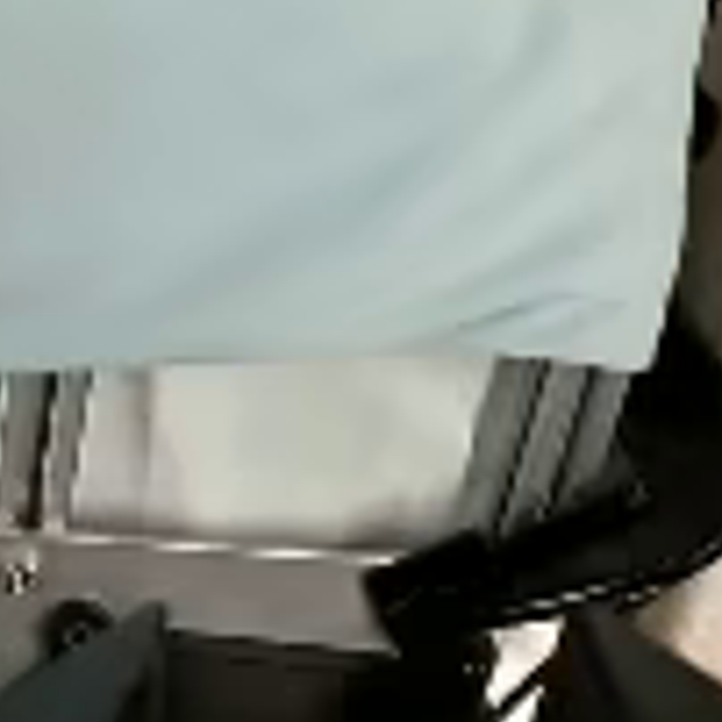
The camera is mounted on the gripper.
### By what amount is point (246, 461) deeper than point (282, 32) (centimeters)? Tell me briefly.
7.3 centimeters more distance.

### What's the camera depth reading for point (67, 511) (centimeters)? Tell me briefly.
45.5 centimeters.

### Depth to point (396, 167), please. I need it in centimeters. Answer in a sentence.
The camera is 40.8 centimeters from point (396, 167).

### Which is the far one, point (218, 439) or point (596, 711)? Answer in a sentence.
Point (218, 439) lies farther out.

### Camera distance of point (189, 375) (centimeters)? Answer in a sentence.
It's about 44.4 centimeters away.

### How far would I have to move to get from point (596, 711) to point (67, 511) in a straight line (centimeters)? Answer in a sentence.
I'd say 29.6 centimeters.

